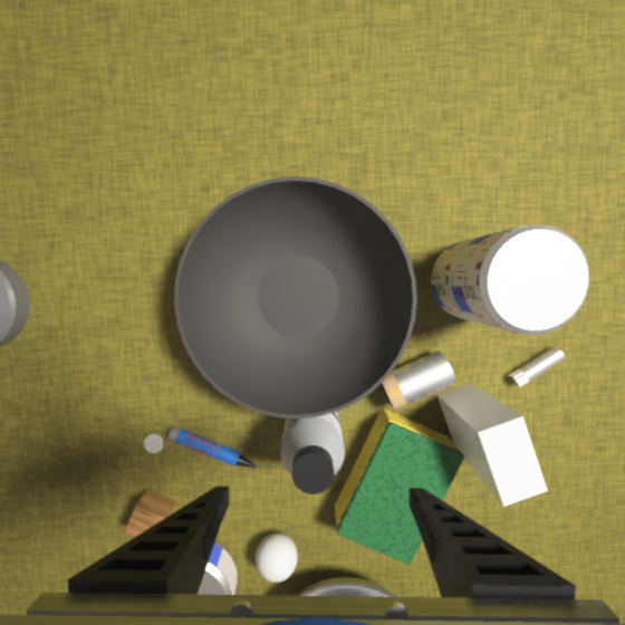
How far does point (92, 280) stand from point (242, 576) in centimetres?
33.0

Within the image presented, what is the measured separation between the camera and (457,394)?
35.4cm

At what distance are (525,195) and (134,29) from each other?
384mm

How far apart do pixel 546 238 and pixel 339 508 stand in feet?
0.949

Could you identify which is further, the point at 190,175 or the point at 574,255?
the point at 190,175

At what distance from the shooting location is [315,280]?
0.355 m

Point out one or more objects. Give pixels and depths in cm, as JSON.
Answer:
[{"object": "marker", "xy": [208, 448], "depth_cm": 36.0}, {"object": "can", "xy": [513, 279], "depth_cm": 25.0}, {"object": "bowl", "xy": [295, 297], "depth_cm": 35.7}, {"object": "bottle", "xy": [313, 451], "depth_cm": 26.8}, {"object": "ball", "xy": [276, 557], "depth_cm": 34.6}, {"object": "box", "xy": [492, 443], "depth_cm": 28.0}]

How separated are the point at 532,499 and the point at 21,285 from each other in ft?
1.762

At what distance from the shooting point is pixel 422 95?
13.55 inches

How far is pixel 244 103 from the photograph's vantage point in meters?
0.344

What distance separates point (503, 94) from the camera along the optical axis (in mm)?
345

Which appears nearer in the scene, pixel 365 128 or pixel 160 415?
pixel 365 128

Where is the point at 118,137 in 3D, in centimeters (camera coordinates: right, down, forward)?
(-17.7, -15.9, 34.6)

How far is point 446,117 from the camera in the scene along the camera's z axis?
1.136 feet

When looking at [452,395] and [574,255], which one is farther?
[452,395]

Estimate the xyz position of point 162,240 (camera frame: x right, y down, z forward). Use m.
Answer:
(-0.140, -0.067, 0.355)

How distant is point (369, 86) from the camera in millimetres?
343

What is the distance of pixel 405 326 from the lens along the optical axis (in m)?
0.303
